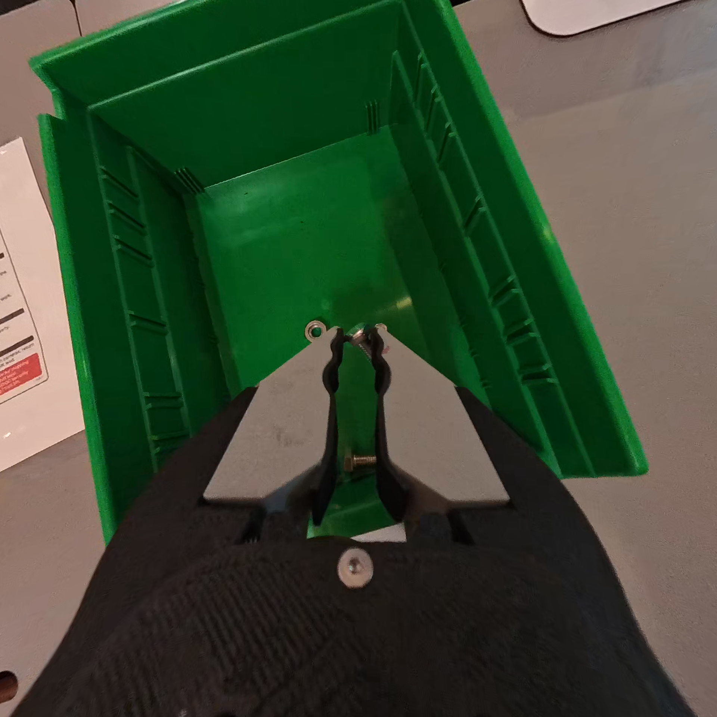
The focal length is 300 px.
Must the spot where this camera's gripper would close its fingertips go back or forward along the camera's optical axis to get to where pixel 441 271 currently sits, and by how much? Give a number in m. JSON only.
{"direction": "forward", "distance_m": 0.077}

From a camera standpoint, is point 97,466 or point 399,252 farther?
point 399,252

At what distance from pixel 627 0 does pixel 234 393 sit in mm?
446

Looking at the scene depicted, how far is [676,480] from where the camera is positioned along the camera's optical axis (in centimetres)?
20.2

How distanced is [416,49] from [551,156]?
136 millimetres

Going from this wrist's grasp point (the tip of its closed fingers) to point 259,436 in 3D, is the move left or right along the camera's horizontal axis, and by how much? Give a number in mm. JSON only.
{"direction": "left", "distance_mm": 25}

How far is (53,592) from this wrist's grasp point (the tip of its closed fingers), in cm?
30.7

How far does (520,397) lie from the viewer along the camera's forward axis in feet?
0.561

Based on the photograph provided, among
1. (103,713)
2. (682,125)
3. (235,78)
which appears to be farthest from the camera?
(682,125)

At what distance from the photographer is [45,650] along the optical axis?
22.2cm

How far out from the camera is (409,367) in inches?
4.08

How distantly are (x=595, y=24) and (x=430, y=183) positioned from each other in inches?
8.44

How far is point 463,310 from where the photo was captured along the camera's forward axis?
0.692ft

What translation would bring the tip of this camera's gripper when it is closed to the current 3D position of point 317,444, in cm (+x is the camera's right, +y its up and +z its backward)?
(-1.0, -3.7, 7.7)

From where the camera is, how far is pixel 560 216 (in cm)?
23.1

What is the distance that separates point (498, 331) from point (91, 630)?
186 mm

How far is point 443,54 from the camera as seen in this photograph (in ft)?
0.500

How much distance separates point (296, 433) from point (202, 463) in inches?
0.89

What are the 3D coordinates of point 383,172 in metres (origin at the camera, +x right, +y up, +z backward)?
(0.020, 0.151, -0.244)

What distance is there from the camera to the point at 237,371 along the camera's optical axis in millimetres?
232

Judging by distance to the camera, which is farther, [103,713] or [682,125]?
[682,125]

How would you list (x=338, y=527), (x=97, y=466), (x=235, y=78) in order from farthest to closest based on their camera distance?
(x=235, y=78) > (x=338, y=527) > (x=97, y=466)

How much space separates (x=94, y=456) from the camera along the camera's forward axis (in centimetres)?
12.9

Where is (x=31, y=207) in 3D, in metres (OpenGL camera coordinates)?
(-0.293, 0.135, -0.270)

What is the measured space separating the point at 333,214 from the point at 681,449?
0.986 ft

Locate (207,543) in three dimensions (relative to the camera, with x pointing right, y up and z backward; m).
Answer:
(-0.028, -0.035, -0.056)

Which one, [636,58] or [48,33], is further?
[48,33]
